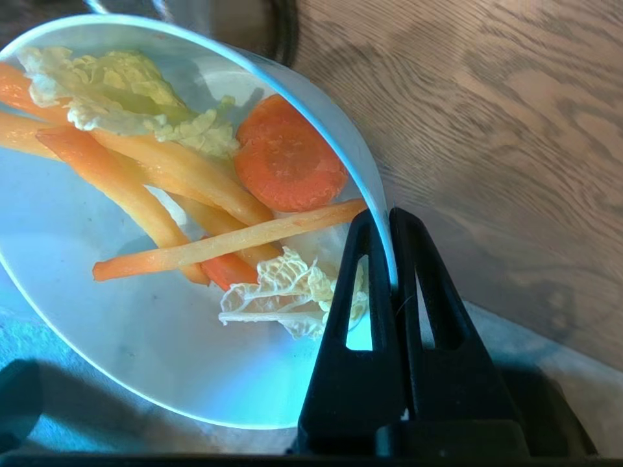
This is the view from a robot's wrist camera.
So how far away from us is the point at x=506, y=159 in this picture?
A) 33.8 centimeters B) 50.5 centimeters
B)
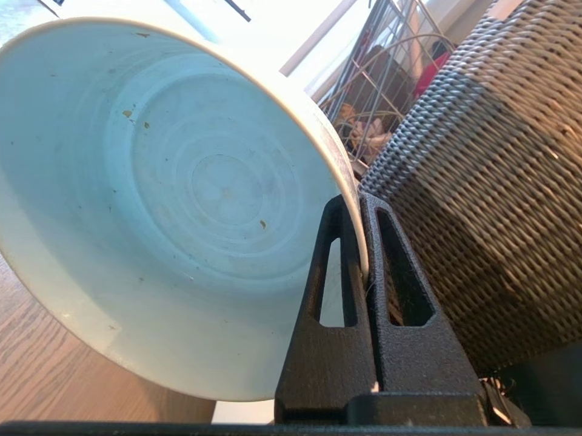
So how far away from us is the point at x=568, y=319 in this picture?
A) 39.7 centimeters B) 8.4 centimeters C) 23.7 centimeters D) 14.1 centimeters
A)
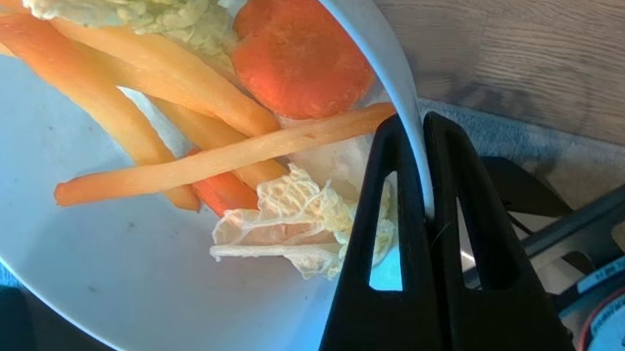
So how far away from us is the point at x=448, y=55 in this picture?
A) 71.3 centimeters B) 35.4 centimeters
A)
